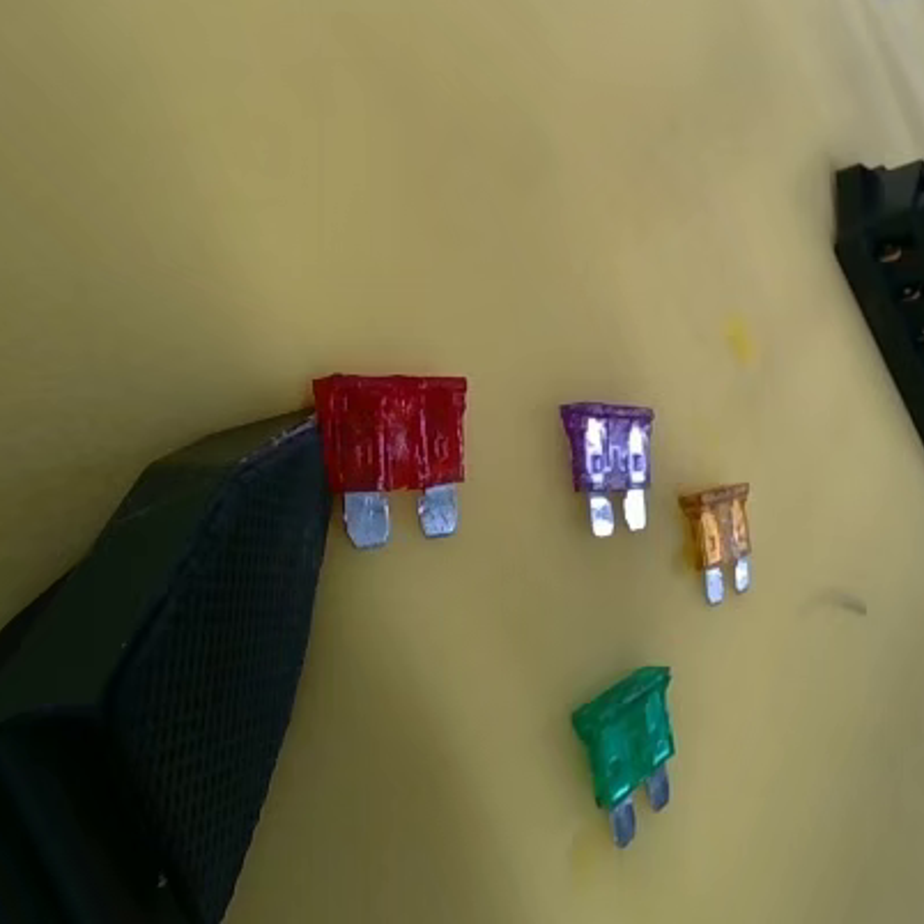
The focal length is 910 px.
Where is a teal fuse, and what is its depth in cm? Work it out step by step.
Pixel: (626, 729)
Edges: (620, 680), (630, 841)
Apparent span = sqrt((630 - 620)**2 + (841 - 680)**2) = 161 px
Real span ~ 2.0 cm
Distance = focal length * real span / apparent span = 910 * 2.0 / 161 = 11.3 cm
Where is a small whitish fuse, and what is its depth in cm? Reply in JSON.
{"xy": [718, 509], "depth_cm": 15.5}
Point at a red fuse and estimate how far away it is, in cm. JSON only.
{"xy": [391, 428], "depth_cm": 10.0}
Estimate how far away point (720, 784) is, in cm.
14.3
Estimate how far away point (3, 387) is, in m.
0.075
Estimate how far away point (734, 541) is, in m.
0.158
